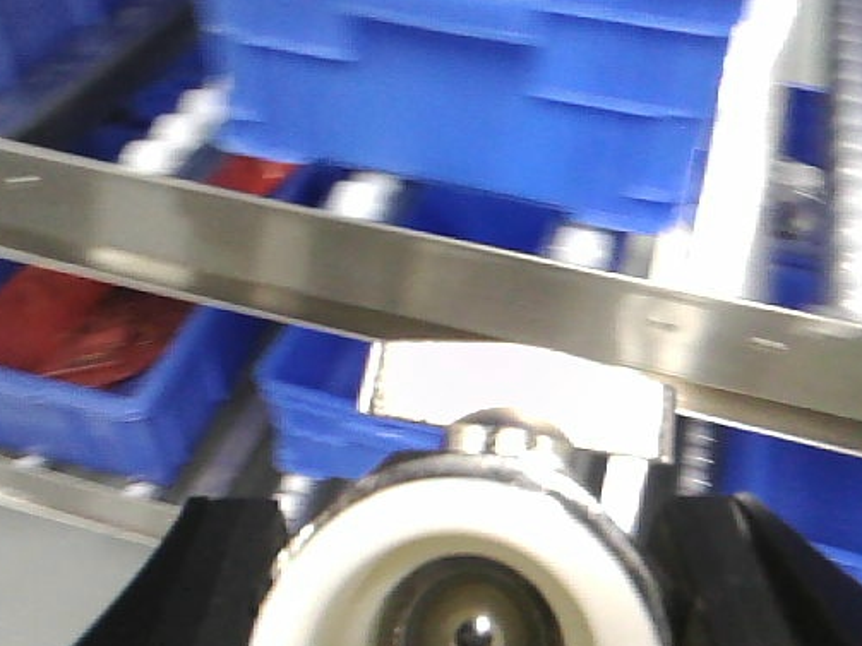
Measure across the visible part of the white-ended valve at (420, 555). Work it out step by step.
Physical size ≈ 4.0 cm
Edge pixels: (281, 555), (640, 557)
Size in the image = √((640 − 281)² + (557 − 555)²) = 359 px
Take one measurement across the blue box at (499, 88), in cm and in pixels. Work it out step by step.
Physical size ≈ 29.3 cm
Edge pixels: (233, 88), (717, 88)
Size in the image = 717 − 233 = 484 px
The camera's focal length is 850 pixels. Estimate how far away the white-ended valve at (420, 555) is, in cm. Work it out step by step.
Depth = focal length × physical size / size in the image = 850 × 4.0 / 359 = 9.5 cm
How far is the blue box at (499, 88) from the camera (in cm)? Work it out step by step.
Depth = focal length × physical size / size in the image = 850 × 29.3 / 484 = 51.5 cm
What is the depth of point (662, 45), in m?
0.447
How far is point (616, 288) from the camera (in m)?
0.462
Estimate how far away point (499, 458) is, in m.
0.102
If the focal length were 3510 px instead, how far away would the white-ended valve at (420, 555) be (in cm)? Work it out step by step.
Depth = focal length × physical size / size in the image = 3510 × 4.0 / 359 = 39.1 cm
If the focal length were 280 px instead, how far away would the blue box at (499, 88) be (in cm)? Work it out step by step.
Depth = focal length × physical size / size in the image = 280 × 29.3 / 484 = 17.0 cm
